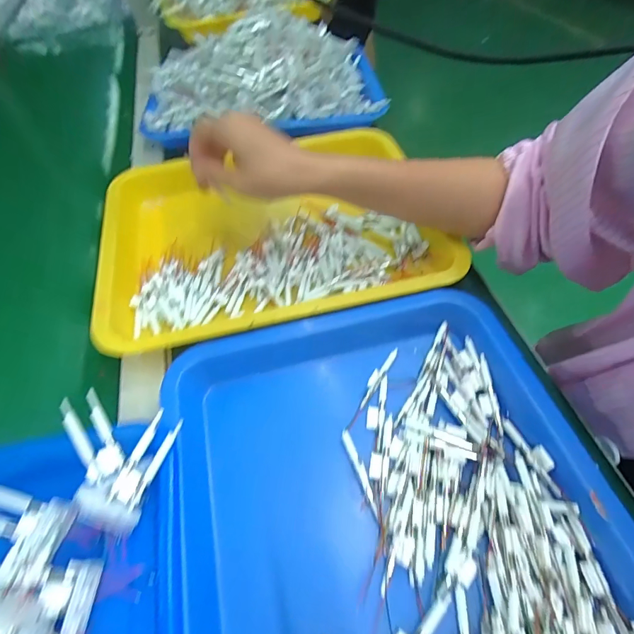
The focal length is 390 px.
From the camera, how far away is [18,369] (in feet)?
2.87

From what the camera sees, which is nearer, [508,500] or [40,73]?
[508,500]

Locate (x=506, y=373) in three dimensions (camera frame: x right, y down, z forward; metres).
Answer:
(0.143, 0.043, 0.297)

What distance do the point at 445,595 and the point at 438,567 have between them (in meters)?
0.01

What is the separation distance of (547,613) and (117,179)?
0.52 metres

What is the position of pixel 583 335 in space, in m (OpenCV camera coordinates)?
(0.210, 0.015, 0.310)

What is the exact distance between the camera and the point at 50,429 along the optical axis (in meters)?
0.90

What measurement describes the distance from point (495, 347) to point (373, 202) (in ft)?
0.51

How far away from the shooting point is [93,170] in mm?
973

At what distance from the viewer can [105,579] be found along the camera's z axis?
0.22m

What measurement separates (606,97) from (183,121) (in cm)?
45.9

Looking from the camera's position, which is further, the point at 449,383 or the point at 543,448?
the point at 449,383

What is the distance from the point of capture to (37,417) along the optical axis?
0.89 metres

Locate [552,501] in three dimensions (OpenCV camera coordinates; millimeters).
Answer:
(146, 115, 245)

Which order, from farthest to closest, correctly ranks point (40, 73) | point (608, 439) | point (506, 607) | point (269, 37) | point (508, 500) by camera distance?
point (40, 73), point (269, 37), point (608, 439), point (508, 500), point (506, 607)

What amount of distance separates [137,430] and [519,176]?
33.5cm

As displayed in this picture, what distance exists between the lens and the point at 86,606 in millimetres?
210

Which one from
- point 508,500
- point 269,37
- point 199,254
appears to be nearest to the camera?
point 508,500

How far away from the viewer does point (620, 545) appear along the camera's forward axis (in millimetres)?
226

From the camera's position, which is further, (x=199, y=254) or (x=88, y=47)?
(x=88, y=47)

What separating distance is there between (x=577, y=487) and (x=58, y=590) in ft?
1.01

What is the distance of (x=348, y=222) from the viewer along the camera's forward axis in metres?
0.42

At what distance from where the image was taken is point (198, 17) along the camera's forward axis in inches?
23.51
